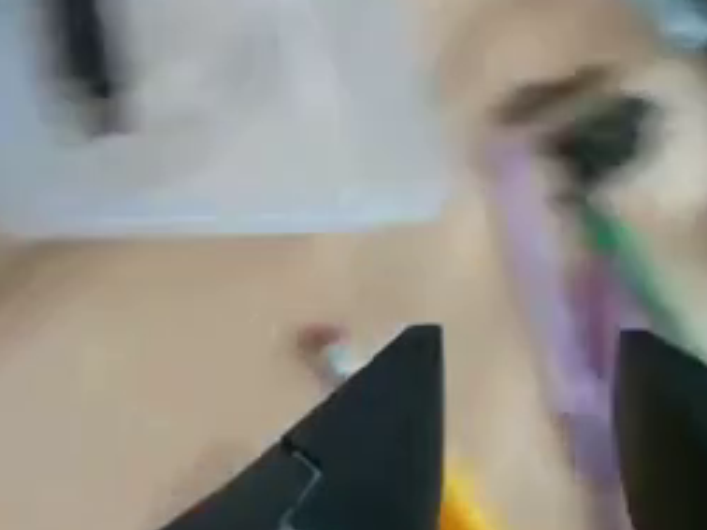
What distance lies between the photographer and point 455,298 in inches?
10.38

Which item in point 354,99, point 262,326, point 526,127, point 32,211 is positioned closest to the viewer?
point 32,211

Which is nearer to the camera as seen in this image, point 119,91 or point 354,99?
point 119,91

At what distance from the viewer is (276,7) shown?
0.236m

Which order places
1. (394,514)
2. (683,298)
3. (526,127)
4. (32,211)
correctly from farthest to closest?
(683,298)
(526,127)
(32,211)
(394,514)

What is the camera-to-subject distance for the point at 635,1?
422 mm

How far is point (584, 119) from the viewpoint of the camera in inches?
13.92

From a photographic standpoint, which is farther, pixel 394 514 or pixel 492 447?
pixel 492 447

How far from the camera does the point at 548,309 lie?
0.980 ft

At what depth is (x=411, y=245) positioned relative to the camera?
0.255 m

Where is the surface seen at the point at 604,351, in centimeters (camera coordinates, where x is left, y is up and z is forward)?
(-8.9, -3.1, 31.8)

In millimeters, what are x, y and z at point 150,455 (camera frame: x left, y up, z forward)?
(39, -37, 183)

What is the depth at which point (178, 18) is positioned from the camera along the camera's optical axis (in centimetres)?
21.1

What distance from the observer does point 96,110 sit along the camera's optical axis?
190mm

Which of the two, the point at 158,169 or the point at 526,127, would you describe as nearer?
the point at 158,169

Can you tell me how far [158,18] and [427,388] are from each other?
0.471ft

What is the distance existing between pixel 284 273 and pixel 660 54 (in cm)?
29.3

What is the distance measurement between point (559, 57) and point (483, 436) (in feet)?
0.553

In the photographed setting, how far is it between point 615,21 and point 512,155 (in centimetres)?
13.8

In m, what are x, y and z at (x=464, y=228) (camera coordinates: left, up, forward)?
(-0.034, 0.011, 0.275)

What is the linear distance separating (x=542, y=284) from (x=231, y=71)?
133 mm

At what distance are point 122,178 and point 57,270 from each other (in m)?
0.025

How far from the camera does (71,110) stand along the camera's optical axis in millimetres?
186
